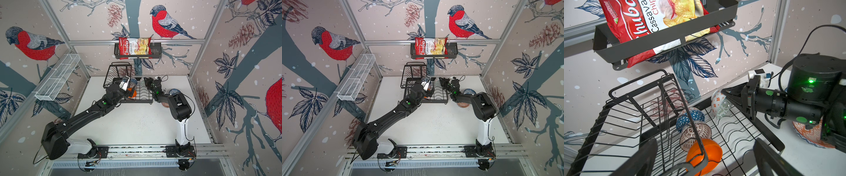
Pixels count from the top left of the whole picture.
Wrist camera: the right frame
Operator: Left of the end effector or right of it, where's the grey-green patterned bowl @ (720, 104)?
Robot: right
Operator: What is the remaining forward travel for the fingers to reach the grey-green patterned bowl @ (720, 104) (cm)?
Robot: 18.3 cm
